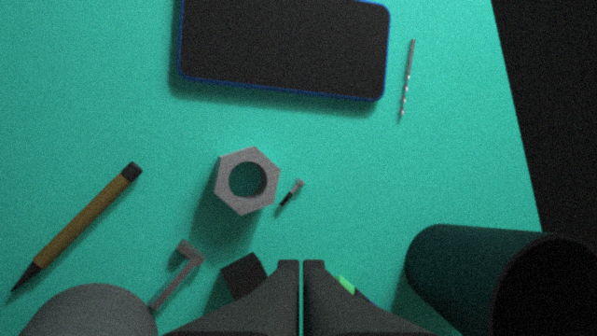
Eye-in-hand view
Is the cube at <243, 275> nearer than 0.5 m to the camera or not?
yes
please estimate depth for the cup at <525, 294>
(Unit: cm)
Close to 30.6 cm.
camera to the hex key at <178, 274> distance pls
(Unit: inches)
The depth is 11.2 in.
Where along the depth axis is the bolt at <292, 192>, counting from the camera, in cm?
Around 30.6 cm.
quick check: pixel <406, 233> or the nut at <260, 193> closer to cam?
Looks like the nut at <260, 193>.
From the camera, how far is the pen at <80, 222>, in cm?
About 26.6 cm.
